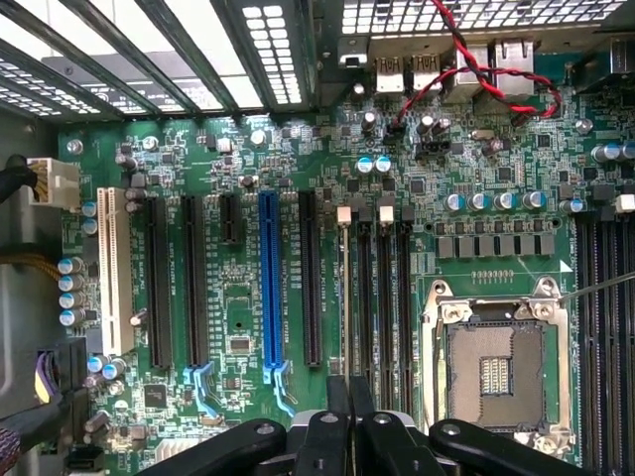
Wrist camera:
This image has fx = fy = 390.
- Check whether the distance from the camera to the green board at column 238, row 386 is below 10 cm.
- No
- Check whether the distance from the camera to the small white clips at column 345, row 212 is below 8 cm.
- No
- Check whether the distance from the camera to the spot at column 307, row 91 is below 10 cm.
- No
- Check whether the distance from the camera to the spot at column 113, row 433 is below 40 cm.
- Yes
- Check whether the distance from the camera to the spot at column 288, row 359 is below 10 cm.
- No
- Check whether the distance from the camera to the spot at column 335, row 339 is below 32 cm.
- Yes
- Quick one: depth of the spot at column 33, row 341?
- It's roughly 19.7 cm from the lens.
